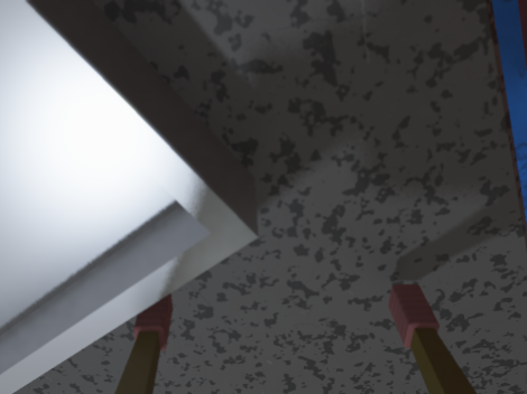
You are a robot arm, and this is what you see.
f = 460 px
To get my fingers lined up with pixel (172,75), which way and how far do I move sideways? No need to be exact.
0.03 meters to the left.

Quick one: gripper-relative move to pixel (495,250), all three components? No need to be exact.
0.06 meters to the right, 0.01 meters up, 0.01 meters forward.

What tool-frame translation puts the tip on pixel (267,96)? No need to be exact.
0.01 meters to the left, 0.06 meters up, 0.01 meters forward.

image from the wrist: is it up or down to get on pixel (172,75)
Up.

